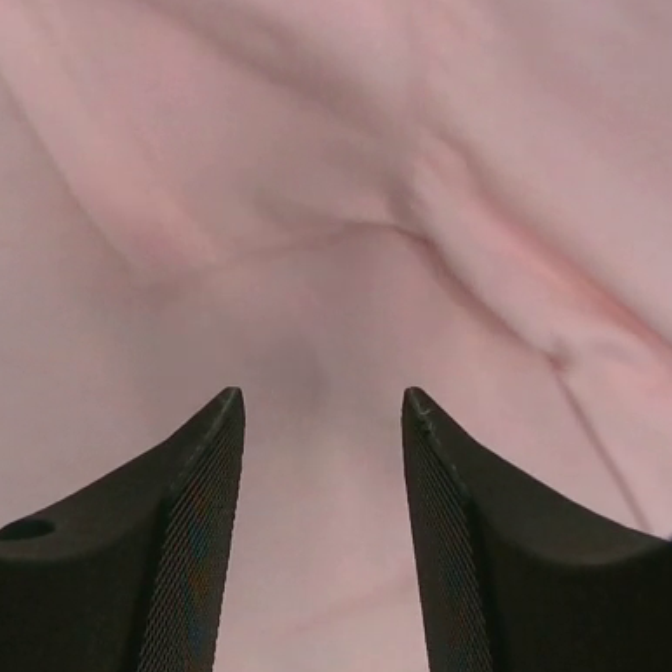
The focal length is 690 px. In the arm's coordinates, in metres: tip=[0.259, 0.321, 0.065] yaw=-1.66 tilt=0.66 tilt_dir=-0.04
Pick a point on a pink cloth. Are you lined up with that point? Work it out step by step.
Pink cloth: at (124, 154)
Spot straight below the gripper: (331, 344)
Offset right in the image: about -0.056 m
Offset up in the image: about 0.053 m
Image right, in the arm's axes = (cos(yaw), sin(yaw)) = (cos(-1.66), sin(-1.66)) = (-0.089, -0.996)
Image up, in the arm's axes = (-sin(yaw), cos(yaw)) = (0.996, -0.089)
Move = offset right * image right + offset up * image up = -0.056 * (-0.089, -0.996) + 0.053 * (0.996, -0.089) = (0.058, 0.051) m
New position = tip + move = (0.259, 0.321) + (0.058, 0.051) = (0.317, 0.372) m
Length of the move = sqrt(0.058^2 + 0.051^2) = 0.077 m
Lined up (within 0.02 m)? 0.077 >= 0.02, so no
